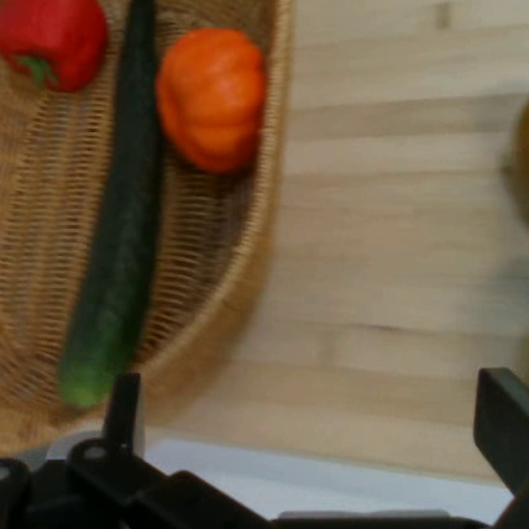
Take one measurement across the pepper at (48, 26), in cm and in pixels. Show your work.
True size ≈ 7.8 cm
Endpoints: (3, 1), (103, 58)
Apparent size = sqrt((103 - 3)^2 + (58 - 1)^2) = 115 px
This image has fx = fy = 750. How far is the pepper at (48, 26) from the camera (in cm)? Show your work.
Distance = focal length * true size / apparent size = 750 * 7.8 / 115 = 50.9 cm
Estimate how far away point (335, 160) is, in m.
0.459
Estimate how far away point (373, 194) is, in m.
0.440
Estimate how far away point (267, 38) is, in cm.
45.7
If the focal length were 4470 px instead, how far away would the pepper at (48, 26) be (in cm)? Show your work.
Distance = focal length * true size / apparent size = 4470 * 7.8 / 115 = 303.2 cm
